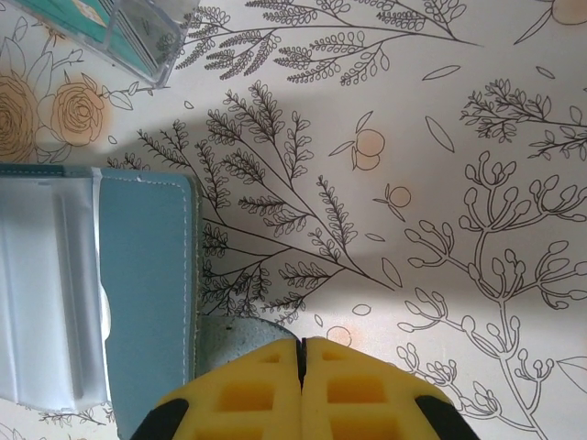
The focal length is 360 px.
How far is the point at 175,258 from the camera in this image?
0.108 m

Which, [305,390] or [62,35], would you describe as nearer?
[305,390]

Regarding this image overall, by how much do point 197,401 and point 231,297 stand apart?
78 millimetres

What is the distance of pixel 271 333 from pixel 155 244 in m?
0.056

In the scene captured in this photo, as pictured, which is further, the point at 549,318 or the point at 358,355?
the point at 549,318

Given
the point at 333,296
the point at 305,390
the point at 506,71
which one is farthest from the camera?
the point at 333,296

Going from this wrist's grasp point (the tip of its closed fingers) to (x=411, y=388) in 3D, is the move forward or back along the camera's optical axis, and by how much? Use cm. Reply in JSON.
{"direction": "back", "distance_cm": 2.9}

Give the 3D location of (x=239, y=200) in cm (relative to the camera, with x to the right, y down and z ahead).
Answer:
(-2.1, -0.7, 13.3)

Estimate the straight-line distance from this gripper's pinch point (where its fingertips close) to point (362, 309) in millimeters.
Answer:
40

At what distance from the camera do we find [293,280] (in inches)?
5.18

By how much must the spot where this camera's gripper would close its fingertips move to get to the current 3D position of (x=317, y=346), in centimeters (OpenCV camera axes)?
(0.4, -0.6, -0.9)

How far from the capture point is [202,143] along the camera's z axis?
134 mm

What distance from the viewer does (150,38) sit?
0.121m

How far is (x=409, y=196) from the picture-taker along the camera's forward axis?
117mm

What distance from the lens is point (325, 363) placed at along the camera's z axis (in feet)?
0.247

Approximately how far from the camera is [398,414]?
0.057m

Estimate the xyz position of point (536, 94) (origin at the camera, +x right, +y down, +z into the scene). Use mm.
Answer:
(70, -37, 104)

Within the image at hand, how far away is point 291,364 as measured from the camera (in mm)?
75

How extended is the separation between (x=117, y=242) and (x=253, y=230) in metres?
0.047

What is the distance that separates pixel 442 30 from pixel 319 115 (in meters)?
0.045

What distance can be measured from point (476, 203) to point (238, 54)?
0.095 m

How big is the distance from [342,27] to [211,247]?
91 mm

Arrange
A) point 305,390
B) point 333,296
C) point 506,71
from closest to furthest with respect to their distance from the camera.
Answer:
point 305,390 → point 506,71 → point 333,296

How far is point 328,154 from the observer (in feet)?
0.401

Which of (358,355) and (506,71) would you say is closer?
(358,355)

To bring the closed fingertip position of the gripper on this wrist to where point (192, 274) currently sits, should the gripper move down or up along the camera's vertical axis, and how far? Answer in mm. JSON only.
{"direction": "up", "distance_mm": 19}

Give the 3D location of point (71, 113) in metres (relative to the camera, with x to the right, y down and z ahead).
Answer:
(-0.094, -0.045, 0.148)
